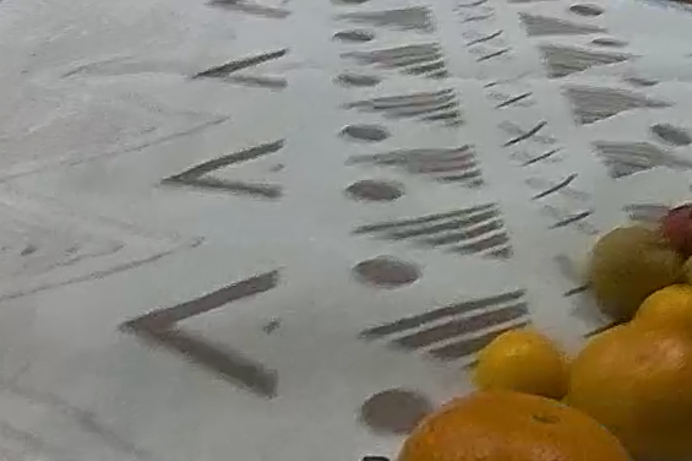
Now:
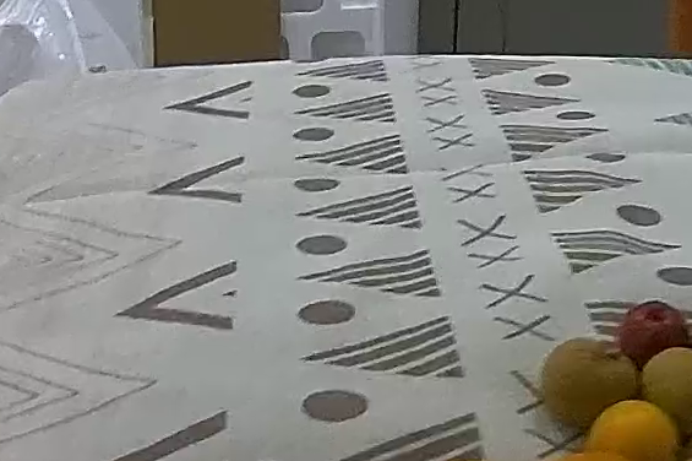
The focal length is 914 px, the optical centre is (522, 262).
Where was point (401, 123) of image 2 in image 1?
[439, 34]
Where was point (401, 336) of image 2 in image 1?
[449, 217]
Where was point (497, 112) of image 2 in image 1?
[534, 32]
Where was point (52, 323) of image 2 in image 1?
[94, 184]
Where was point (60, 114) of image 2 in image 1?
[98, 1]
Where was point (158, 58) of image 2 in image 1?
out of view
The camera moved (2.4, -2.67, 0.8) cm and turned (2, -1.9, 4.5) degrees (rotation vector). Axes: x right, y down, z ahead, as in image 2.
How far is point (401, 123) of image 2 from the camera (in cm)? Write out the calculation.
In image 1: (439, 34)
Lens distortion: small
Without the rotation = (439, 34) rotated by (-2, 1.9, -4.5) degrees = (454, 74)
Shift in x = 454 - 401 = 53 px
Pixels from centre = 454 - 522 = -68 px
Depth = (focal length · move right - pixels from centre · move ahead) / shift = (914 · 2.4 - (-68) · 0.8) / 53 = (2193.6 - (-54.4)) / 53 = 2248 / 53 = 42.4 cm
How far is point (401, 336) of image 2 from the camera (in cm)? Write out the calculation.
In image 1: (449, 217)
Lens distortion: small
Without the rotation = (449, 217) rotated by (-2, 1.9, -4.5) degrees = (477, 254)
Shift in y = 254 - 336 = -82 px
Pixels from centre = 254 - 262 = -8 px
Depth = (focal length · move down - pixels from centre · move ahead) / shift = (914 · (-2.67) - (-8) · 0.8) / (-82) = (-2440.38 - (-6.4)) / (-82) = -2433.98 / (-82) = 29.7 cm
